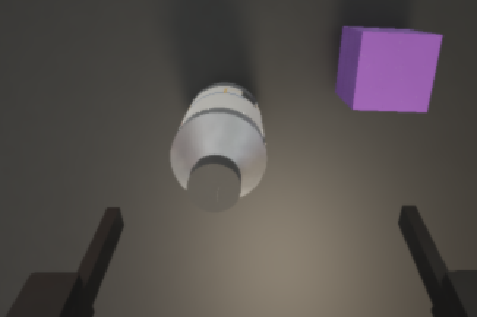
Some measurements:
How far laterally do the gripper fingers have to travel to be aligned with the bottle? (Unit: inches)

left 0.9 in

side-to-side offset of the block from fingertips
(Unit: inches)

right 3.6 in

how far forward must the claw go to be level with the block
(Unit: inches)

approximately 5.7 in

